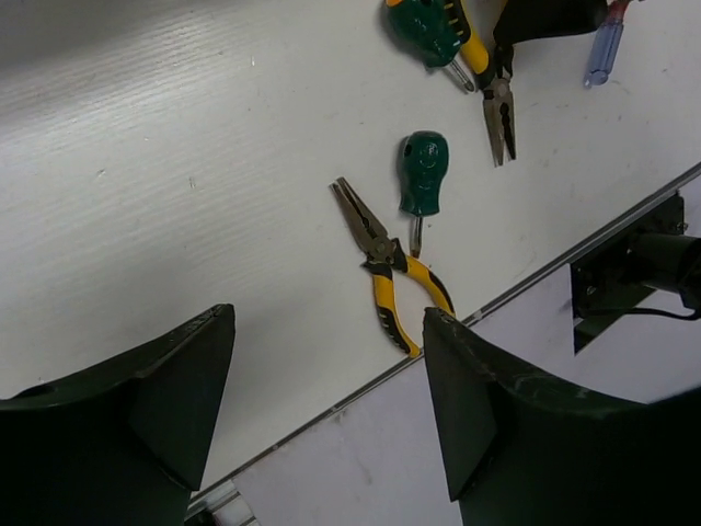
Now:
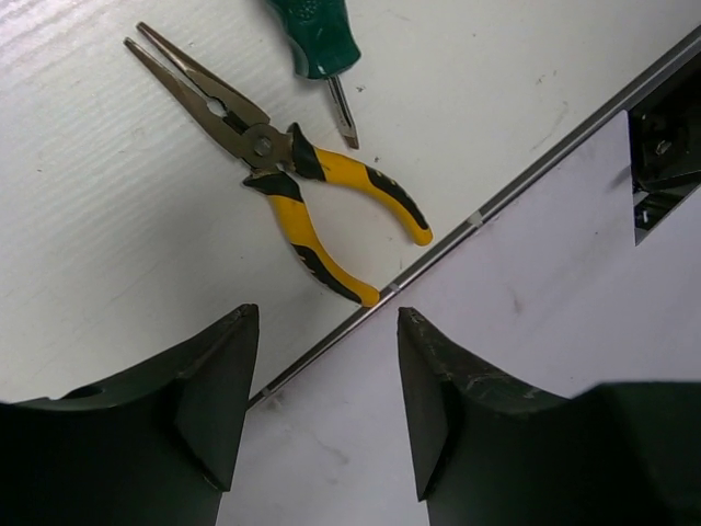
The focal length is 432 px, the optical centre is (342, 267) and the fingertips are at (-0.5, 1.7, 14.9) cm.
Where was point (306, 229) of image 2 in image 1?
[390, 297]
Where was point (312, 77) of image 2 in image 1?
[414, 213]
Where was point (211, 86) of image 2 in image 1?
[365, 211]
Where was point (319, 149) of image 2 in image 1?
[406, 254]
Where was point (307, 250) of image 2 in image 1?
[387, 311]
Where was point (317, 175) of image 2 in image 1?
[403, 268]
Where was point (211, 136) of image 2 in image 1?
[357, 237]
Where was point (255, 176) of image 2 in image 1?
[372, 263]
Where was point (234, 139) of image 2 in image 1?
[368, 241]
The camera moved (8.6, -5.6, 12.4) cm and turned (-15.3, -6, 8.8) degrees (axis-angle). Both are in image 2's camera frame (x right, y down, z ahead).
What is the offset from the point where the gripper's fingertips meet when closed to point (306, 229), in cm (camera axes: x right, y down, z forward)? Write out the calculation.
Same point in image 1: (390, 297)
Lens distortion: small
With the camera's turn undone = (390, 297) rotated by (15.3, 6, -8.8) degrees = (433, 169)
Disparity in x = 433 − 306 = 127 px
Pixels from centre = 433 − 342 = 91 px
Depth = (focal length × move right − pixels from centre × move ahead) / disparity = (432 × 8.6 − 91 × 12.4) / 127 = (3715.2 − 1128.4) / 127 = 2586.8 / 127 = 20.4 cm
Right of the camera = (x − centre x) × depth / focal length = (306 − 342) × 20.4 / 432 = -1.7 cm
Down from the camera = (y − centre y) × depth / focal length = (229 − 267) × 20.4 / 432 = -1.8 cm
Offset = (right, down, depth) − fingertips = (-1.7, -1.8, 20.4) − (-0.5, 1.7, 14.9) = (-1.2, -3.5, 5.5) cm
If I closed now, would that point be between the fingertips? no
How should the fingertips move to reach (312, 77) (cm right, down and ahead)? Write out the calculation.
Same point in image 1: (414, 213)
Lens distortion: small
With the camera's turn undone = (414, 213) rotated by (15.3, 6, -8.8) degrees = (450, 71)
Disparity in x = 450 − 312 = 138 px
Pixels from centre = 450 − 342 = 108 px
Depth = (focal length × move right − pixels from centre × move ahead) / disparity = (432 × 8.6 − 108 × 12.4) / 138 = (3715.2 − 1339.2) / 138 = 2376 / 138 = 17.2 cm
Right of the camera = (x − centre x) × depth / focal length = (312 − 342) × 17.2 / 432 = -1.2 cm
Down from the camera = (y − centre y) × depth / focal length = (77 − 267) × 17.2 / 432 = -7.6 cm
Offset = (right, down, depth) − fingertips = (-1.2, -7.6, 17.2) − (-0.5, 1.7, 14.9) = (-0.7, -9.3, 2.3) cm
If I closed now, would that point be between the fingertips? no
